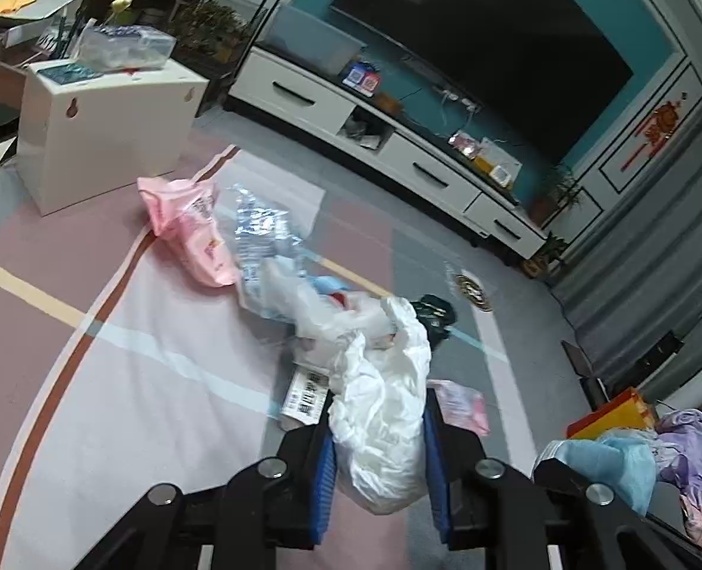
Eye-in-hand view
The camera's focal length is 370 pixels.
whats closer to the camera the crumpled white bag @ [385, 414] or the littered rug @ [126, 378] crumpled white bag
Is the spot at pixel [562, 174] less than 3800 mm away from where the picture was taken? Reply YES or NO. YES
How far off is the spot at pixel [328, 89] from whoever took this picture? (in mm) 1599
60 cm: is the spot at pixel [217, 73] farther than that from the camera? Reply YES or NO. YES
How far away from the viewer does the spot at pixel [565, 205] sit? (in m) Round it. 2.19
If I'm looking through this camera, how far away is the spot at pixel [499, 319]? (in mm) 1640
